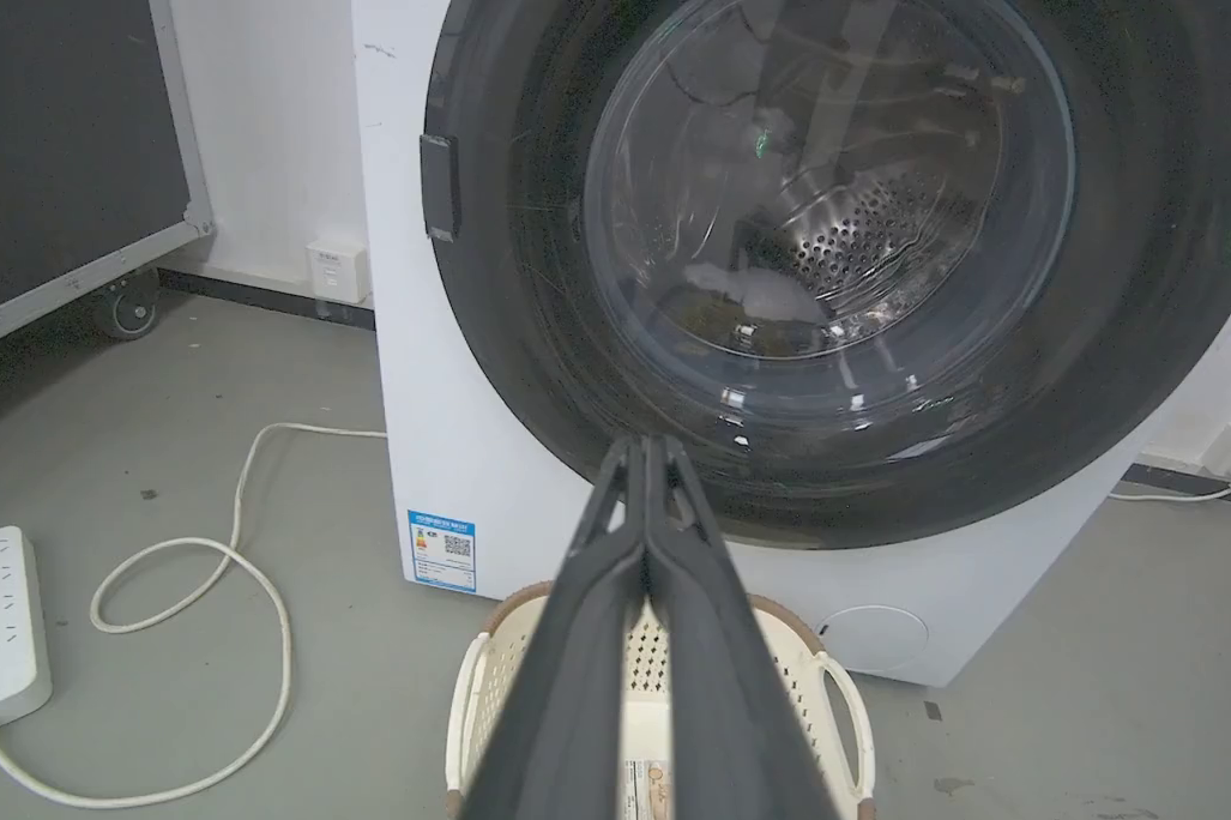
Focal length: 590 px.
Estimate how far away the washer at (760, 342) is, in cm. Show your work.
True size: about 56.4 cm
Endpoints: (380, 342), (1212, 342)
Size in pixels = 1212 - 380 = 832 px
Distance = focal length * true size / size in pixels = 590 * 56.4 / 832 = 40.0 cm
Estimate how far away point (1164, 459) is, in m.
1.044
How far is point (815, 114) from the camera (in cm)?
37.0
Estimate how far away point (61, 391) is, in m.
0.840
